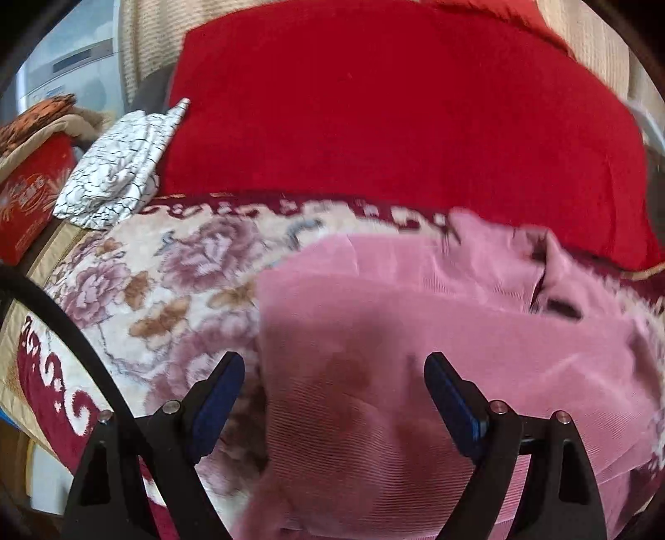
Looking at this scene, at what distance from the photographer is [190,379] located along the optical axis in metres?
0.17

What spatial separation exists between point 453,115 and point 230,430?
1.724 ft

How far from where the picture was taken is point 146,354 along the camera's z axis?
7.01 inches

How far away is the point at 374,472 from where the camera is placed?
9.1 centimetres

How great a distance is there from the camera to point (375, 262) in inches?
8.25

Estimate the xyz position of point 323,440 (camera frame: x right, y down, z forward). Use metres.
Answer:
(-0.004, 0.074, 0.106)

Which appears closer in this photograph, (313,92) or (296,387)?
(296,387)

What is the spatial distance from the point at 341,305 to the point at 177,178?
0.49 meters

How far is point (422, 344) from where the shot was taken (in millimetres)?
136

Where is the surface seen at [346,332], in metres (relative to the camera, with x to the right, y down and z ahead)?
(0.009, 0.027, 0.147)

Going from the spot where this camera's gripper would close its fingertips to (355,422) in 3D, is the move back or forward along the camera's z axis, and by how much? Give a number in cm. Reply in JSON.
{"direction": "back", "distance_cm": 2.0}

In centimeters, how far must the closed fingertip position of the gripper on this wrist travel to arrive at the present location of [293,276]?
7.2

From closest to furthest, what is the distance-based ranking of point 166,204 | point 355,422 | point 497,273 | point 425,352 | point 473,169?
1. point 355,422
2. point 425,352
3. point 497,273
4. point 473,169
5. point 166,204

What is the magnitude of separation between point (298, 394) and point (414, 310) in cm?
8.4

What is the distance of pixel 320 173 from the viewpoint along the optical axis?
391 mm

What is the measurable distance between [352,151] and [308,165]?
0.254 feet

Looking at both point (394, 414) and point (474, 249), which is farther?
point (474, 249)

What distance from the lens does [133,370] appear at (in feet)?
0.54

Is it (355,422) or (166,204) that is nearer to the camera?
(355,422)

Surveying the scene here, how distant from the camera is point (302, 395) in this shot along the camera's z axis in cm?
12.3

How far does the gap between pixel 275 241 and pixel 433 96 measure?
15.06 inches

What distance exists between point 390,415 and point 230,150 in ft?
1.59

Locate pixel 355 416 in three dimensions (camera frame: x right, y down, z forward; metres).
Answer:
(0.012, 0.064, 0.113)

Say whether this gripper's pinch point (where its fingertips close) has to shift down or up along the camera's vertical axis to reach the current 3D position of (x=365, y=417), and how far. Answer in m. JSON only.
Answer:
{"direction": "down", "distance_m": 0.030}

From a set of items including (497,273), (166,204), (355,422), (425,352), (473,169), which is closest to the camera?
(355,422)

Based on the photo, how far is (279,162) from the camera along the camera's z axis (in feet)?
1.30

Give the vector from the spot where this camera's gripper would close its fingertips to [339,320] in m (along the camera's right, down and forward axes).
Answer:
(0.005, -0.014, 0.023)
